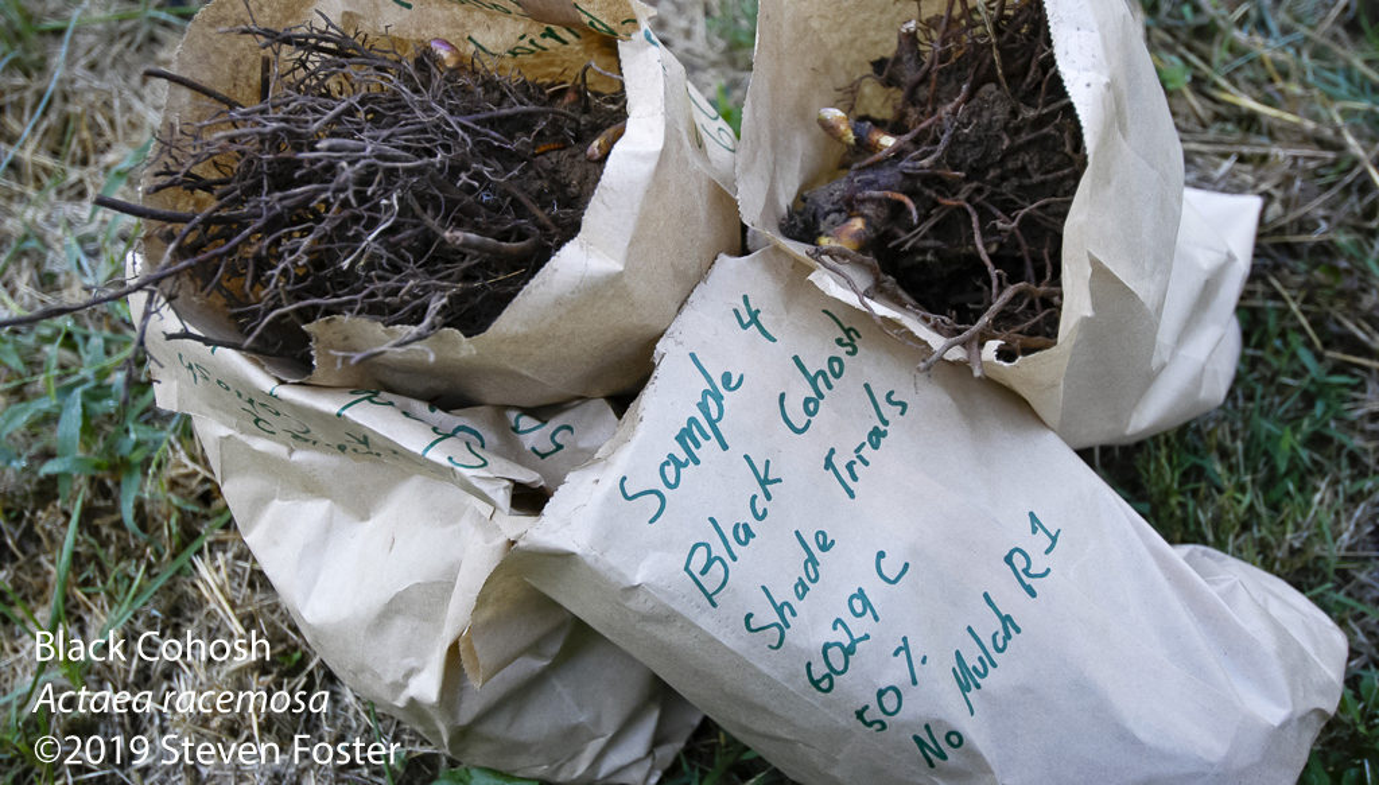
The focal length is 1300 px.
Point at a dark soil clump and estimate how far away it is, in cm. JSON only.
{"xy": [376, 186], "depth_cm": 45.1}
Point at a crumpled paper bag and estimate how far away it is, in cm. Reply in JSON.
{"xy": [424, 563], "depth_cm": 49.1}
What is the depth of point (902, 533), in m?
0.479
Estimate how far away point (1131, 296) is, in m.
0.476
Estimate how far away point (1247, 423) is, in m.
0.678
